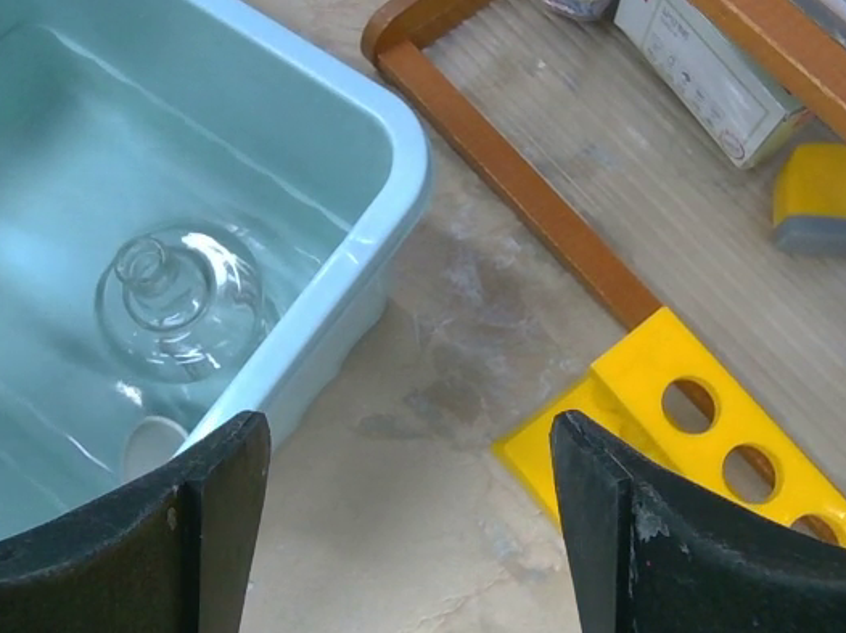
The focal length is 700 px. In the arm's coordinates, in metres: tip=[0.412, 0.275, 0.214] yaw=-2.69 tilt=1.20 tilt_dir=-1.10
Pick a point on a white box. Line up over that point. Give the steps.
White box: pixel (747, 111)
Going straight down, the gripper lands at: (437, 503)
Gap right in the picture ≈ 0.151 m
Gap up in the picture ≈ 0.174 m
Picture right, in the arm's axes = (cos(yaw), sin(yaw)) = (cos(-2.69), sin(-2.69)) = (-0.900, -0.436)
Picture up, in the arm's axes = (-sin(yaw), cos(yaw)) = (0.436, -0.900)
Move = gap right × picture right + gap up × picture up = 0.151 × (-0.900, -0.436) + 0.174 × (0.436, -0.900) = (-0.060, -0.222) m
Goal = tip + move = (0.412, 0.275) + (-0.060, -0.222) = (0.352, 0.053) m
Length of the move = √((-0.060)² + (-0.222)²) = 0.230 m
Lined up before the move (within 0.02 m)? 0.230 ≥ 0.02, so no
